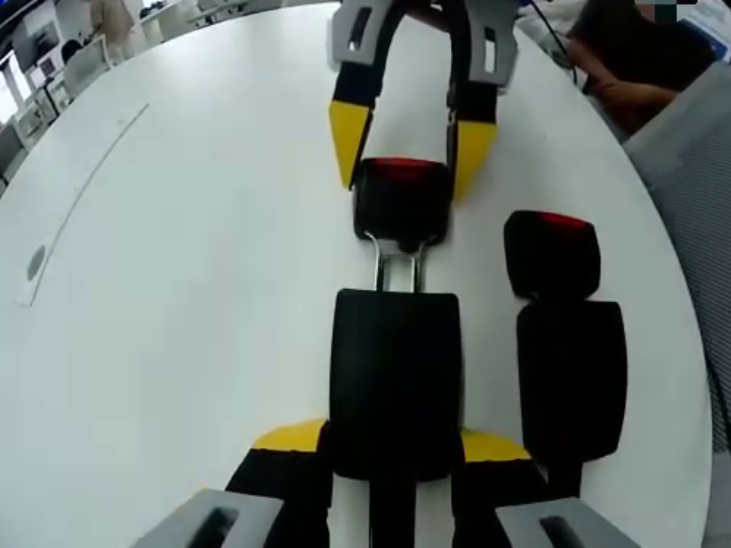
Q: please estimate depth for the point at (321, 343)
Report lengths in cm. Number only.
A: 14.5
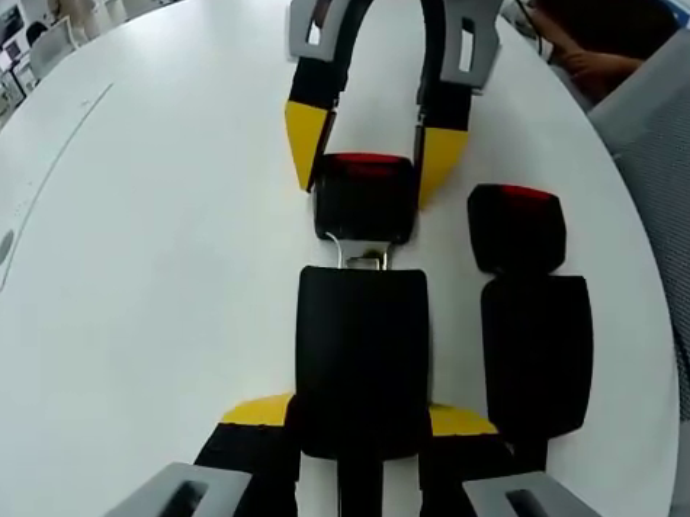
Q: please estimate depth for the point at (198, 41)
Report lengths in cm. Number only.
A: 28.8
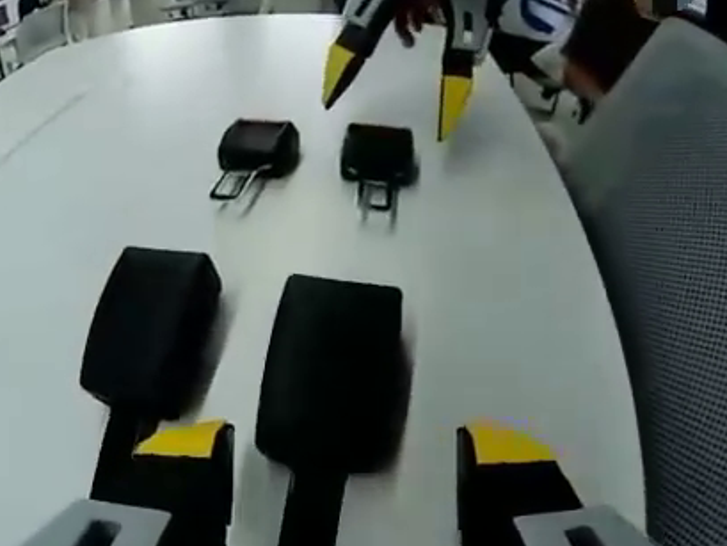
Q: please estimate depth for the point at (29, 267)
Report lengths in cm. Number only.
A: 17.9
